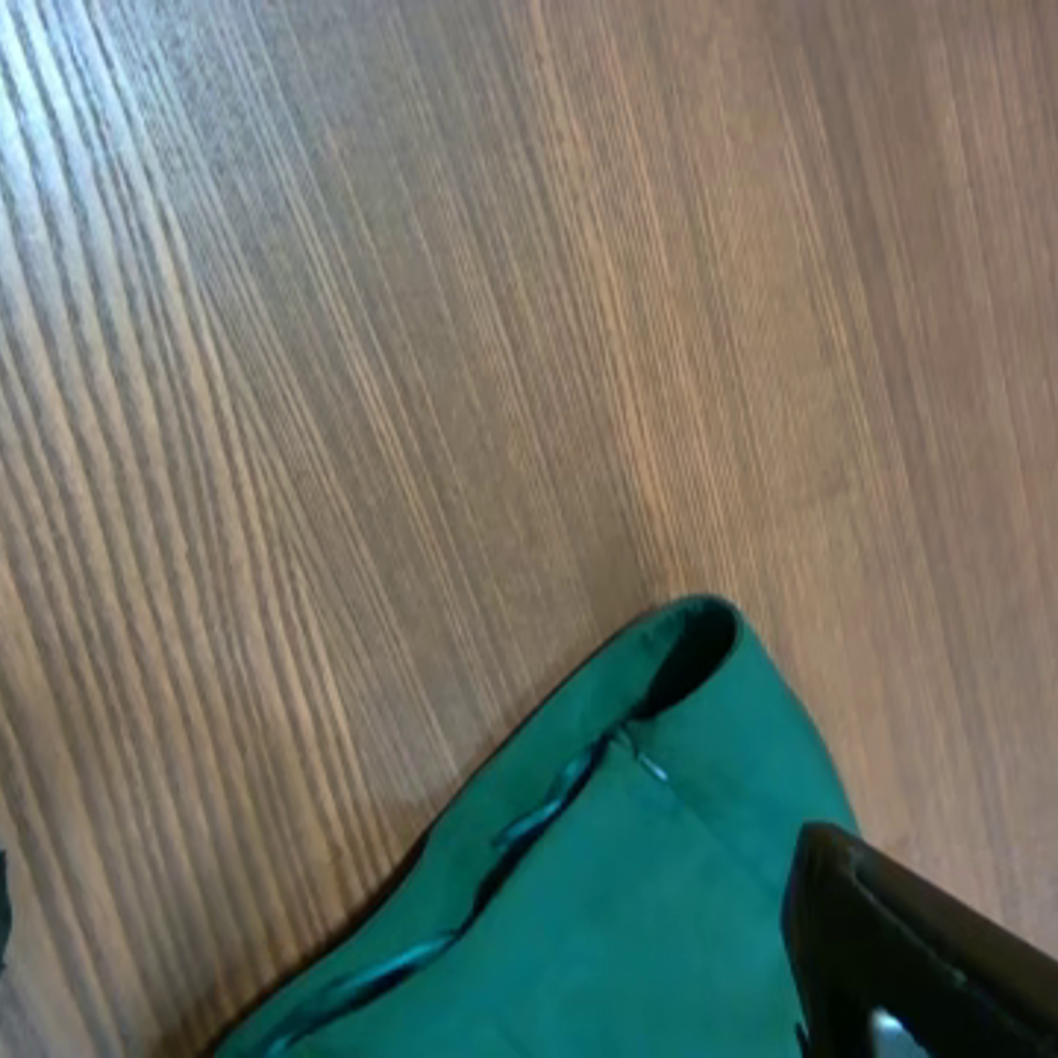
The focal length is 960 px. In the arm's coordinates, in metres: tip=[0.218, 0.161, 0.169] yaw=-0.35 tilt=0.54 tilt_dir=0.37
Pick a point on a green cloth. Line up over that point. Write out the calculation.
Green cloth: pixel (568, 936)
Going straight down, the gripper lands at: (127, 582)
Gap right in the image ≈ 0.135 m
Gap up in the image ≈ -0.122 m
Image right, in the arm's axes = (cos(yaw), sin(yaw)) = (cos(-0.35), sin(-0.35)) = (0.939, -0.343)
Image up, in the arm's axes = (-sin(yaw), cos(yaw)) = (0.343, 0.939)
Move = gap right × image right + gap up × image up = 0.135 × (0.939, -0.343) + (-0.122) × (0.343, 0.939) = (0.085, -0.161) m
Target = tip + move = (0.218, 0.161) + (0.085, -0.161) = (0.303, 0.000) m
Distance to move = √(0.085² + (-0.161)²) = 0.182 m
Lined up already (within 0.02 m)? 0.182 ≥ 0.02, so no
